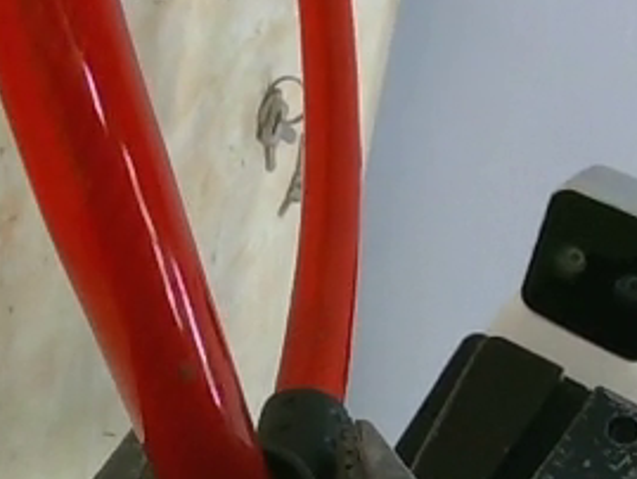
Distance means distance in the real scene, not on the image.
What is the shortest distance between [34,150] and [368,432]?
0.214ft

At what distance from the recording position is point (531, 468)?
22.6 centimetres

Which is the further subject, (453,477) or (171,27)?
(171,27)

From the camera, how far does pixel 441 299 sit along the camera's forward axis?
2.439 ft

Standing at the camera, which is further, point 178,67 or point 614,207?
point 178,67

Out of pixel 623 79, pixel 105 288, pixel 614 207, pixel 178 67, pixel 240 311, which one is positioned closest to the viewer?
pixel 105 288

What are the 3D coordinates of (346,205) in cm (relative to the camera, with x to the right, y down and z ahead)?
(0.5, -0.6, 17.9)

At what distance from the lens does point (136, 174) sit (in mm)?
99

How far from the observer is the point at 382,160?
0.740 metres

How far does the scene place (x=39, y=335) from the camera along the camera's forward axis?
0.220 m

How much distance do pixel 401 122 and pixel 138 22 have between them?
50.5 centimetres

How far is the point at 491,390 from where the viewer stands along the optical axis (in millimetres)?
239

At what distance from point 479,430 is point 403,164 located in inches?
20.35

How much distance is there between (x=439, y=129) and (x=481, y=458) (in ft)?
1.723

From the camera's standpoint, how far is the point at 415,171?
737 mm

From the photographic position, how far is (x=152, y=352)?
0.105 metres

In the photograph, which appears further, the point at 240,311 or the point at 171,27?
the point at 240,311

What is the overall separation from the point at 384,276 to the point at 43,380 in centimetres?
53.5

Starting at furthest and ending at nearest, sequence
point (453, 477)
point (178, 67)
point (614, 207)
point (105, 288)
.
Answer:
point (178, 67) → point (614, 207) → point (453, 477) → point (105, 288)

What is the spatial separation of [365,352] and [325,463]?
0.634 metres

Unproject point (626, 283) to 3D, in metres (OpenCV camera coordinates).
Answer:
(0.083, 0.012, 0.257)

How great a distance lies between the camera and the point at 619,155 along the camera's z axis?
2.316 ft

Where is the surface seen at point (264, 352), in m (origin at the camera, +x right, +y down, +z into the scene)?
(-0.029, 0.060, 0.484)
